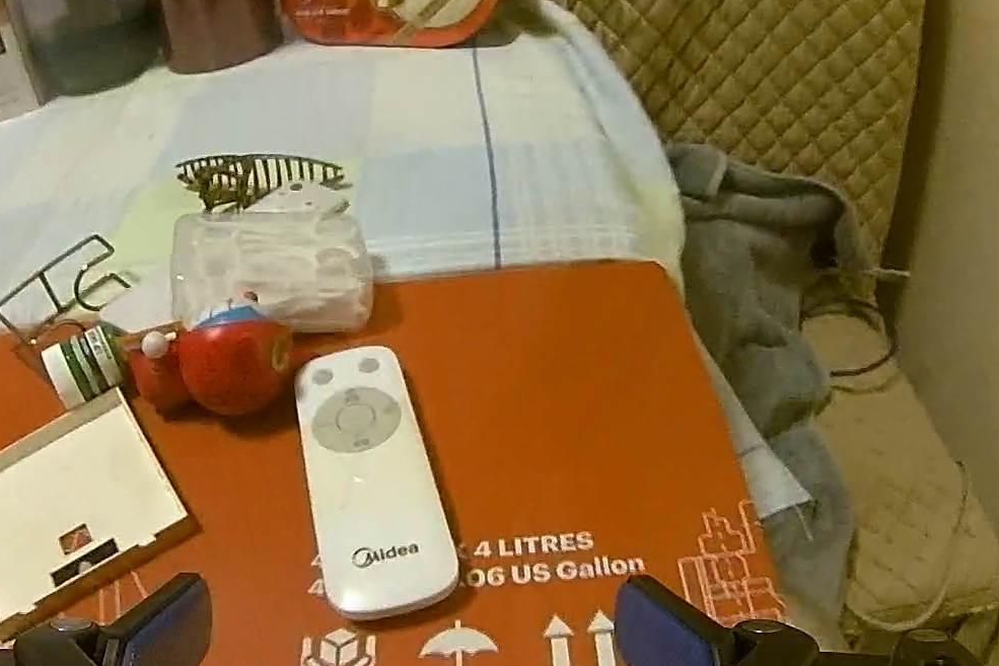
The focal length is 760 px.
**Would the dark hair clip located at <255, 177> mostly fit inside a crop of the image's right half?
(1) no
(2) yes**
1

**After an up-down flip of the picture, where would the dark hair clip located at <255, 177> sit relative to the flat white box lid located at <72, 510>: left or right?
(1) right
(2) left**
1

**Suppose the flat white box lid located at <72, 510> stays put and the white remote located at <371, 479> gets nudged away from it. Seen from the camera, does the white remote located at <371, 479> slide left or right?
(1) right
(2) left**
1

**If the rule is 'grab the white remote located at <371, 479> unless it is farther from the camera than the quilted chair located at <721, 8>', should the white remote located at <371, 479> be grabbed?
(1) no
(2) yes**
2

**If a person has spotted the quilted chair located at <721, 8>, is looking leftward in the picture the right advice for finding the white remote located at <371, 479>?
(1) yes
(2) no**
1

**Was the camera aimed too far left to have the pale cloth located at <315, 109> centred?
(1) yes
(2) no**
2

